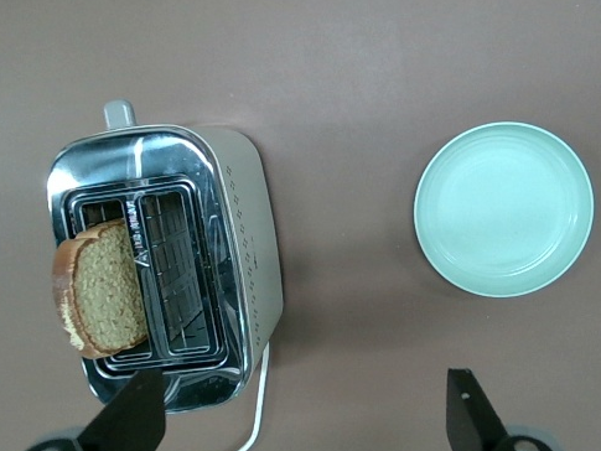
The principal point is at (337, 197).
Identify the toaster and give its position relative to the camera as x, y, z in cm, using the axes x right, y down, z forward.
[-12.3, -0.7, 39.0]
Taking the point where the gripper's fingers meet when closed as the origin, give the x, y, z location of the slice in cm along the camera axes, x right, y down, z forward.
[-18.2, 0.2, 21.5]
